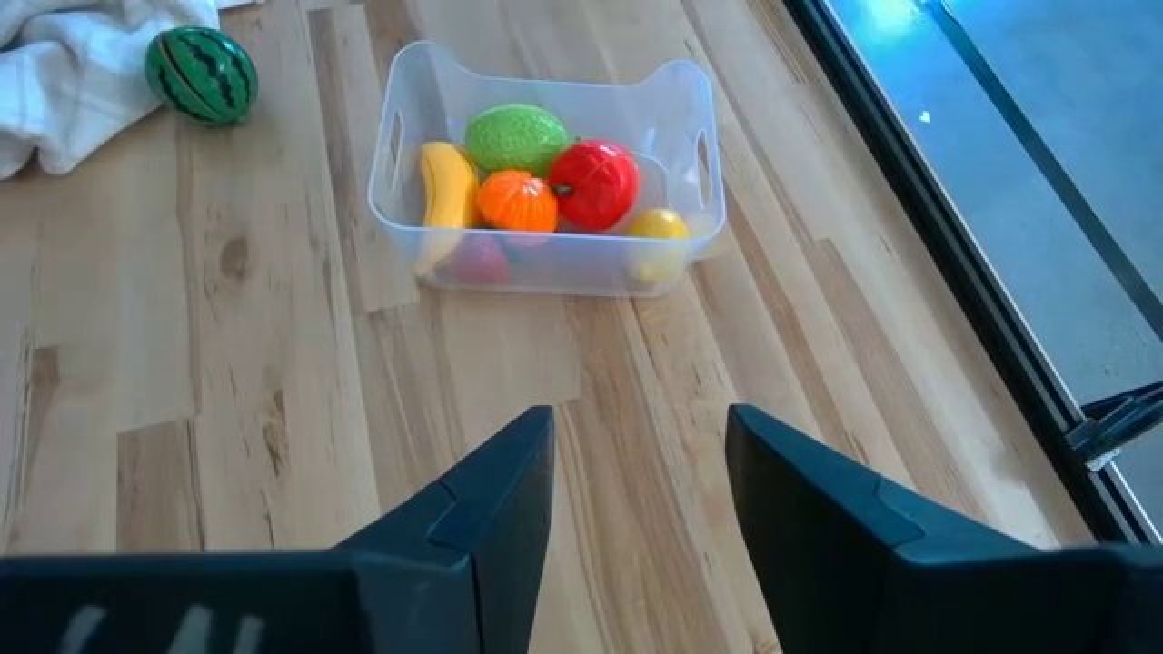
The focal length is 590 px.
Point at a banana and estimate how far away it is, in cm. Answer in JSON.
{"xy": [438, 189], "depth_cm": 37.7}
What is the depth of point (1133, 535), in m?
0.350
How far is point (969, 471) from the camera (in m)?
0.371
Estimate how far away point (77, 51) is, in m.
0.382
